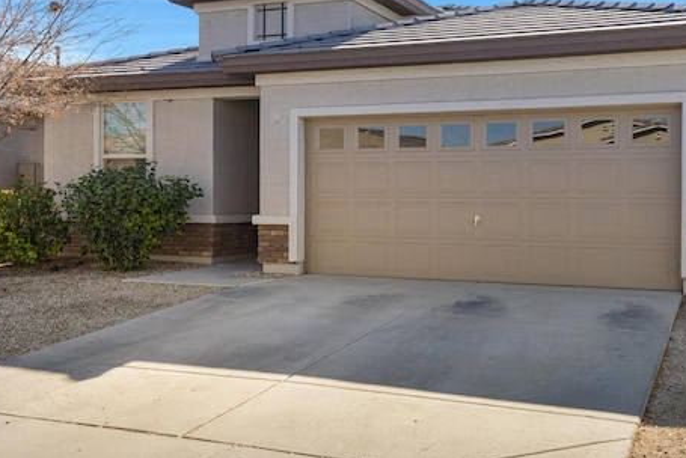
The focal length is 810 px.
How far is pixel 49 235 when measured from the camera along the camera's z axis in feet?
45.8

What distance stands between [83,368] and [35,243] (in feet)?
23.6

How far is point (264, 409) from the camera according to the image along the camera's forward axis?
610 cm

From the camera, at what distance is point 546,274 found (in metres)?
10.8

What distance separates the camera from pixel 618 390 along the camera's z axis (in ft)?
20.3

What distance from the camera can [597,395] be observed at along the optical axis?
20.0ft

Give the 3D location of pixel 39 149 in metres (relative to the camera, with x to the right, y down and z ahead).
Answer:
(-7.16, -1.88, 19.37)

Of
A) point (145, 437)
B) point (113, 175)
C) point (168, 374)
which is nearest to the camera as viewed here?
point (145, 437)

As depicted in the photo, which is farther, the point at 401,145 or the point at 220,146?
the point at 220,146

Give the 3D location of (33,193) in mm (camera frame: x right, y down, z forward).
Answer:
(-5216, -602, 13859)

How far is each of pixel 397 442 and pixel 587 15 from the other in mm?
7878

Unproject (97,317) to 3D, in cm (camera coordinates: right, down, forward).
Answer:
(-284, 102, 951)

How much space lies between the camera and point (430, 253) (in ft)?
37.7

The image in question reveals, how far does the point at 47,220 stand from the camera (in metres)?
13.9

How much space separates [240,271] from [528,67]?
212 inches

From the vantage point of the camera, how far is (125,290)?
11.3 m

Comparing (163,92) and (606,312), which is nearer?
(606,312)

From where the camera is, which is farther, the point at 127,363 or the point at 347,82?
the point at 347,82

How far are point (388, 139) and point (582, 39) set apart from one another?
3062 mm

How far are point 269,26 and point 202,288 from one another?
6.10m

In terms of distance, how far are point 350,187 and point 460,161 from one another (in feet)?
5.62

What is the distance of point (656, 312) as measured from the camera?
28.9ft

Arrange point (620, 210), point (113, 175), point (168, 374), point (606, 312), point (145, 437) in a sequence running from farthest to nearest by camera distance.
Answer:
1. point (113, 175)
2. point (620, 210)
3. point (606, 312)
4. point (168, 374)
5. point (145, 437)
